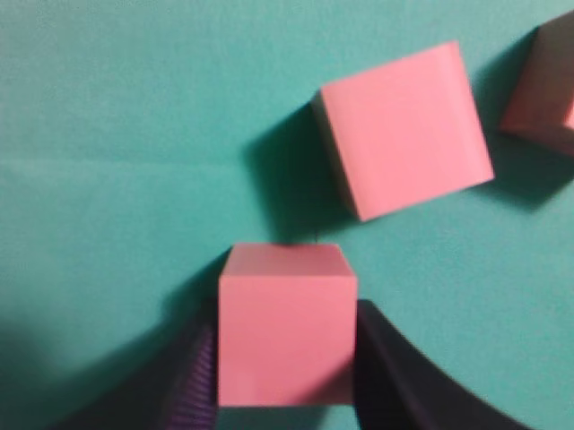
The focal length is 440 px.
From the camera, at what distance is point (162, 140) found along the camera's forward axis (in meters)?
0.12

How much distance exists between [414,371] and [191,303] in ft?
0.23

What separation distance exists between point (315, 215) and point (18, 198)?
0.08 metres

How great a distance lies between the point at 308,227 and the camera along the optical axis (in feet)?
0.42

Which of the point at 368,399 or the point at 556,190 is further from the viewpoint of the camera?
the point at 556,190

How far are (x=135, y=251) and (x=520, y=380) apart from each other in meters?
0.12

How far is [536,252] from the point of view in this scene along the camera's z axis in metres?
0.13

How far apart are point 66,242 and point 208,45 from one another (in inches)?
2.72

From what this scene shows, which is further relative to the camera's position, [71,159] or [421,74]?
[71,159]

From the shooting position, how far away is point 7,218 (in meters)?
0.13

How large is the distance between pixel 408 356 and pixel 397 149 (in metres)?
0.04

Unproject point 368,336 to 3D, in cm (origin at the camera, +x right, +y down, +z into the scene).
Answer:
(1.7, 3.0, 9.6)

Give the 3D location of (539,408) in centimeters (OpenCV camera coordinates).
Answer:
(7.7, 6.5, 13.6)

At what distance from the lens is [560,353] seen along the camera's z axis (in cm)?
13.4

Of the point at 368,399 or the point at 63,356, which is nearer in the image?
the point at 368,399

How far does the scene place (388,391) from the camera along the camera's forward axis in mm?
82

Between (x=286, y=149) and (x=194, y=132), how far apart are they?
0.03 meters

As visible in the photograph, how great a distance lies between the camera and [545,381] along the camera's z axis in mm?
135

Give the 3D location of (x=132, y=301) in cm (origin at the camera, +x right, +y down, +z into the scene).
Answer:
(-4.6, 3.0, 13.0)

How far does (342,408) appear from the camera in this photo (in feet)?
0.45

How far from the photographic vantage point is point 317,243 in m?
0.13
